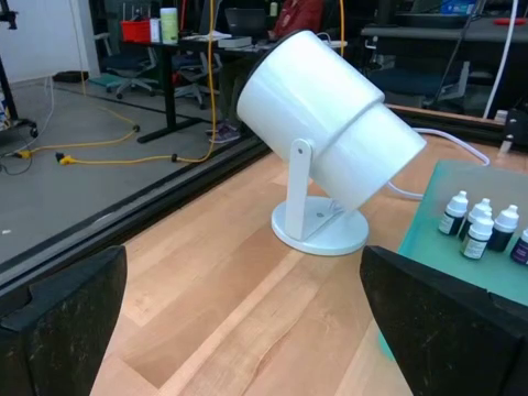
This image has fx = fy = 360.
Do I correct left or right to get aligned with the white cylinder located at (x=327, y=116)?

Right

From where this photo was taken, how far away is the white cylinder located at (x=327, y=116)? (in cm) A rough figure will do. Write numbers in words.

Thirty centimetres

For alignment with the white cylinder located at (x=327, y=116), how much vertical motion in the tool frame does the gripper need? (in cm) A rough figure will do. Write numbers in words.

Up by two centimetres

